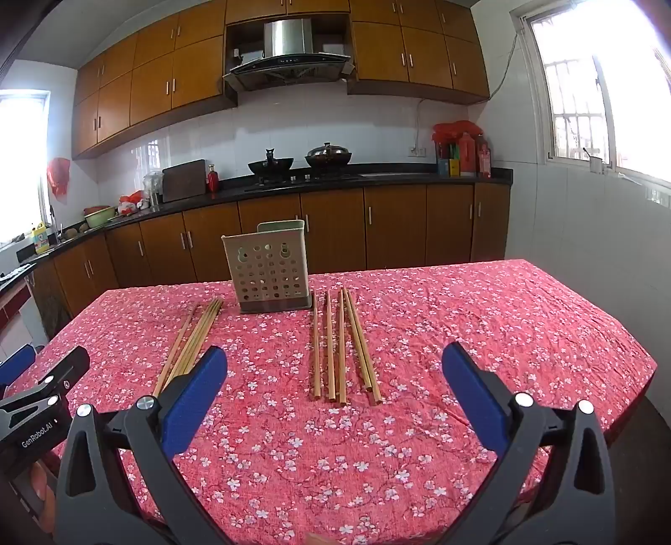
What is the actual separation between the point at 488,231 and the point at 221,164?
2153mm

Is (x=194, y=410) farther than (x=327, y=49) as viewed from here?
No

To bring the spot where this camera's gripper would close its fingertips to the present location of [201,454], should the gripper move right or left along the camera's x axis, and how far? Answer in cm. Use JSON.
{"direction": "left", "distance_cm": 13.3}

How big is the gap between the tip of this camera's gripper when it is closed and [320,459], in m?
0.15

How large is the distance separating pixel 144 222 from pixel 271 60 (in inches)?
53.28

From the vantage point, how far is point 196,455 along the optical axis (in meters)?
0.18

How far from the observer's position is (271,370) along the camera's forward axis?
0.31m

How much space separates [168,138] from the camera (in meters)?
1.67

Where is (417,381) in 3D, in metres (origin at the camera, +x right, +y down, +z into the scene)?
(0.096, 0.127, 0.272)

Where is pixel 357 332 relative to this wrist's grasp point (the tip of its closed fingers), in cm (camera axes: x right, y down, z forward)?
(3.0, 5.0, 23.7)

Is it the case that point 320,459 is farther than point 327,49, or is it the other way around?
point 327,49

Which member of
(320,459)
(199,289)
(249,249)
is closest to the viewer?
(320,459)

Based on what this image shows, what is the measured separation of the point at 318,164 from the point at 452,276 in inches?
53.66

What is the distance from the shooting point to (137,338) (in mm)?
359

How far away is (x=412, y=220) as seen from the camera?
5.241ft

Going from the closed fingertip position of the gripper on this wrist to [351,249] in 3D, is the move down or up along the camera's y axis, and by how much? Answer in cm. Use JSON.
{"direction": "up", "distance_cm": 18.3}

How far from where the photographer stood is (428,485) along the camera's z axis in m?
0.15

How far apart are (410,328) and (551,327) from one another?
0.842 ft

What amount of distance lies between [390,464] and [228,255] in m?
0.36

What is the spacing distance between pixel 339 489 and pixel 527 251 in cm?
196.3

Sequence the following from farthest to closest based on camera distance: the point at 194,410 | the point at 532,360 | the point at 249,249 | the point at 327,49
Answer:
the point at 327,49 > the point at 249,249 > the point at 532,360 > the point at 194,410

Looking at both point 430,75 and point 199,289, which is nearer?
point 199,289

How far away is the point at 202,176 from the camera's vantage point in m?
1.79

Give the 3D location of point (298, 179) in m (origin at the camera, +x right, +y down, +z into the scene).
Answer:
(-0.241, -0.614, 1.628)

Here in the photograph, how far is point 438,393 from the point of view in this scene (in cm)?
25.0

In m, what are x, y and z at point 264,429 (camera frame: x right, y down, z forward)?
(-0.072, 0.160, 0.222)

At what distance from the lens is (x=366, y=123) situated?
1.84 m
